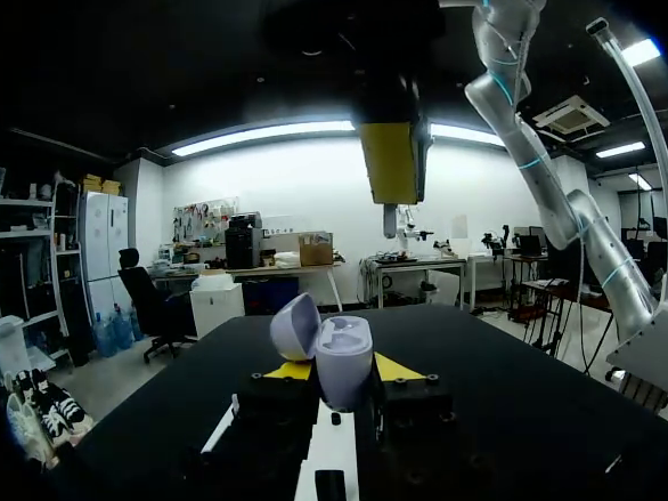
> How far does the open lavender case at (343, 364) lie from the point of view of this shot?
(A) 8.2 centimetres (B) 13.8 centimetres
A
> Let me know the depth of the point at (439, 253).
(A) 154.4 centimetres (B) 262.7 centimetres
B
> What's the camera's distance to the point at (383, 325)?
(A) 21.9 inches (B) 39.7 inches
A
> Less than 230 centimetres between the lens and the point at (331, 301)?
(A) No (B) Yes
A
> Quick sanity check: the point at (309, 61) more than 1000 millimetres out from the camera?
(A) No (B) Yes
B
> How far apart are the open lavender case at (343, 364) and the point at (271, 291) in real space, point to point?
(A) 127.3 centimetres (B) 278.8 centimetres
B
